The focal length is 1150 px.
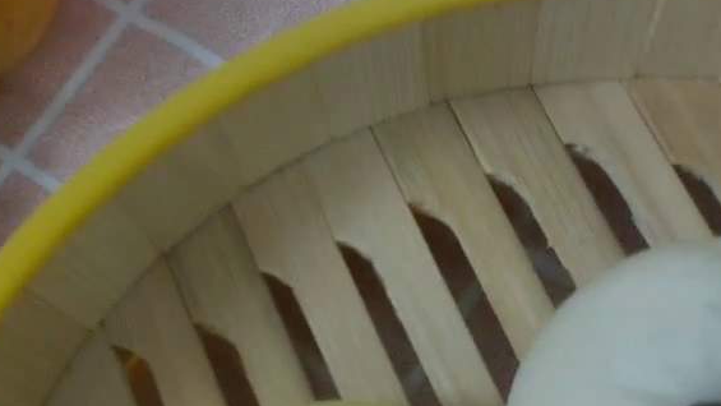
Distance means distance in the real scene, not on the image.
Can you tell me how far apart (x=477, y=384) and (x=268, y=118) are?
5.5 centimetres

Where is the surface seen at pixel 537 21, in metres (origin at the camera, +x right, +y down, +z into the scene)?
(0.028, -0.028, 0.182)

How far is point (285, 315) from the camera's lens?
20.0 centimetres

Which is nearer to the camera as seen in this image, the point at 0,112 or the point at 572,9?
the point at 572,9

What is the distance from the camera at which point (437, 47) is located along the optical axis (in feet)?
0.602

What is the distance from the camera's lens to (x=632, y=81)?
0.664 ft

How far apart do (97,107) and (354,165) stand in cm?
6.2

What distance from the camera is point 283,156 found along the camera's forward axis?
197mm

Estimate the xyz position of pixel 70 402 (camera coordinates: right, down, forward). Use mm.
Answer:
(-49, 34, 194)

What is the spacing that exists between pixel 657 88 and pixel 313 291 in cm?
6.8

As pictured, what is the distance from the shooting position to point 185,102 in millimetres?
166

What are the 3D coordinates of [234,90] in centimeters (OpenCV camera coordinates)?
(-1.8, -1.6, 16.7)

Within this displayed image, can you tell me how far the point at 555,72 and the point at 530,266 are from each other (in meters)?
0.033

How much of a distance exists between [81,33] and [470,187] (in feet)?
0.305

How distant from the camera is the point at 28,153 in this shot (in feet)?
0.759

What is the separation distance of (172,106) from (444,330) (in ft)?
0.197

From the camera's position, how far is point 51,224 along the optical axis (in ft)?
0.536

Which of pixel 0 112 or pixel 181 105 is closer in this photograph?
pixel 181 105

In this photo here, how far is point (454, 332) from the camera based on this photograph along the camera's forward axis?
192mm

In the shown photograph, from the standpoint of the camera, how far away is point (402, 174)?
20.1 cm
